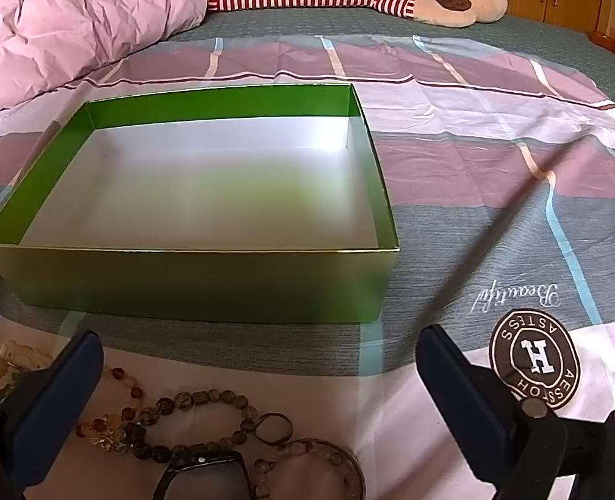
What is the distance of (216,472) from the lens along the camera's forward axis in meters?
0.18

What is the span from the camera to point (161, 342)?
228 millimetres

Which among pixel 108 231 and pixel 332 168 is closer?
pixel 108 231

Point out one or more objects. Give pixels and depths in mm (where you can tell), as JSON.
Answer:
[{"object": "round beaded bangle", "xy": [311, 488]}, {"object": "empty green box", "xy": [200, 281], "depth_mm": 206}, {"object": "dark stone bracelet", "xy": [200, 409]}, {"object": "striped sheet", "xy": [542, 217], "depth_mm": 306}, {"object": "small ring", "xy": [271, 428]}]

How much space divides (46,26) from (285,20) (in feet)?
1.72

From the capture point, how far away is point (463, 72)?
54.4 cm

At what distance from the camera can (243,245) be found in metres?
0.29

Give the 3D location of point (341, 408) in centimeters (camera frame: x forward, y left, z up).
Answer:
(20.6, -2.2, -9.2)

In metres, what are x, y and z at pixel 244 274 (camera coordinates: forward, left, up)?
(0.201, 0.034, -0.013)

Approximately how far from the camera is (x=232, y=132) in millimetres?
354

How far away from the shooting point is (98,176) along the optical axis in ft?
1.14

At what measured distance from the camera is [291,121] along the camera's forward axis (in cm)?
34.9

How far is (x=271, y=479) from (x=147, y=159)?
326 millimetres

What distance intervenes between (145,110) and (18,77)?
0.41 meters

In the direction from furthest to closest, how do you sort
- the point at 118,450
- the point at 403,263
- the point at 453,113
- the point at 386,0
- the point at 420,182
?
the point at 386,0
the point at 453,113
the point at 420,182
the point at 403,263
the point at 118,450

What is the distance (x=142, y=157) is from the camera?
0.36 metres

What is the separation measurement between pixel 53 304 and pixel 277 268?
7.05 inches

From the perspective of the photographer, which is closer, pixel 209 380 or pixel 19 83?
pixel 209 380
